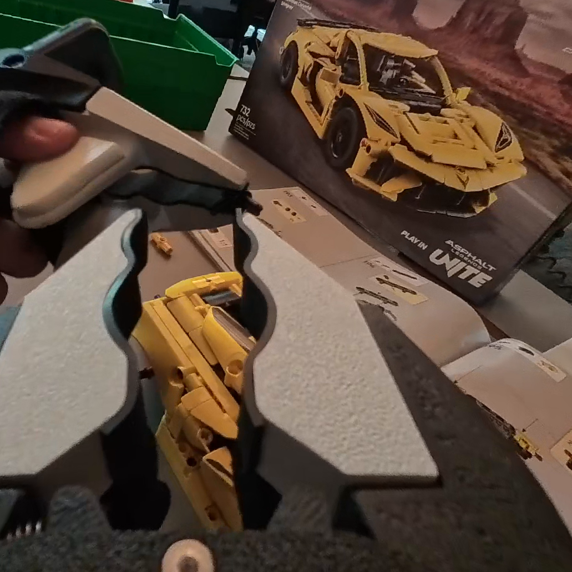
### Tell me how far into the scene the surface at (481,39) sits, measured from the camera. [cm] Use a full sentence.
In this image, the depth of the surface at (481,39) is roughly 43.4 cm.

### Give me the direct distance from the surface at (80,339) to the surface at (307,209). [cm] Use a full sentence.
Between the surface at (80,339) and the surface at (307,209), the distance is 45.0 cm.

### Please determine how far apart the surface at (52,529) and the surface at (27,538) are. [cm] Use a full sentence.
Going straight from the surface at (52,529) to the surface at (27,538) covers 0.5 cm.

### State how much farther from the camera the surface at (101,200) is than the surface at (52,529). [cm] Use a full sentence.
The extra depth of the surface at (101,200) over the surface at (52,529) is 12.4 cm.

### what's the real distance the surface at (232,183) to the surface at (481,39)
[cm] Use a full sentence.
distance from the surface at (232,183) to the surface at (481,39) is roughly 39.2 cm

